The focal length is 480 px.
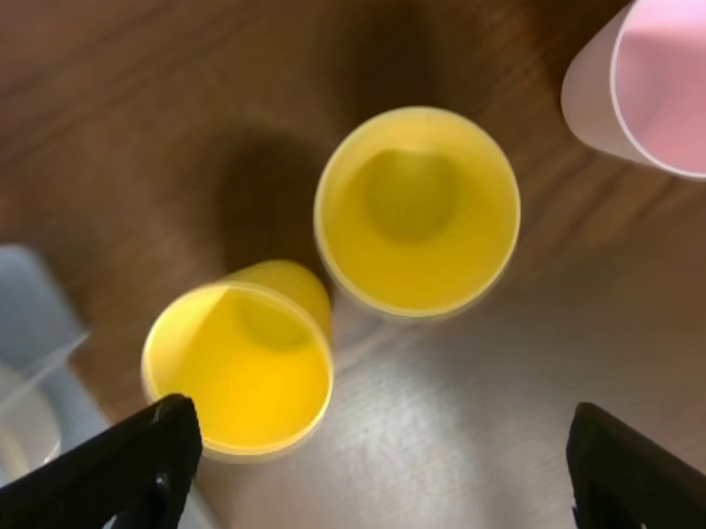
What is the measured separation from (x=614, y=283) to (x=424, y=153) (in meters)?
0.128

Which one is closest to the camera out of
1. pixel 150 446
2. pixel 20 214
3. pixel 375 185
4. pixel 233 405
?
pixel 150 446

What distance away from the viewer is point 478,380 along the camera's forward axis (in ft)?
0.911

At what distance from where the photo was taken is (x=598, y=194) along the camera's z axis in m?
0.248

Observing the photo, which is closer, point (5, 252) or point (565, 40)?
point (565, 40)

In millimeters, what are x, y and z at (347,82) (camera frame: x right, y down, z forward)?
(-2, -93, 246)

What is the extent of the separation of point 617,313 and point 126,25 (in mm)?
303

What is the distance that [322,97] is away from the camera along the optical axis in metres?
0.249

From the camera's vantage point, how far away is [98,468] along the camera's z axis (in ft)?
0.230

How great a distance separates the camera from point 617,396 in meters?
0.273

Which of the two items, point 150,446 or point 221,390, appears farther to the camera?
point 221,390

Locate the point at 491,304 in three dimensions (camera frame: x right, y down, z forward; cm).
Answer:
(7.8, 2.2, 26.7)

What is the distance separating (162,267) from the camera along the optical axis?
27.7 cm

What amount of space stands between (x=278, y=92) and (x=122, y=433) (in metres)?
0.206

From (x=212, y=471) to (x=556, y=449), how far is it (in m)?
0.213

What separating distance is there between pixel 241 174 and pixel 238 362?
0.100 metres

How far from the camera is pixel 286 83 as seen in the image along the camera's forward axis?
0.249m

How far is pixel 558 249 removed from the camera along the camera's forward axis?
25.7cm

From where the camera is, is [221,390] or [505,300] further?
[505,300]

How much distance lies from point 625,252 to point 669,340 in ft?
0.195

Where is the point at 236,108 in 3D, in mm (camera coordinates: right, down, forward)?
(-60, -81, 254)

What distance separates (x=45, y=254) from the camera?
280mm

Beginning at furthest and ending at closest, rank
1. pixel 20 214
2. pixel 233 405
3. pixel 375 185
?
pixel 20 214 > pixel 375 185 > pixel 233 405
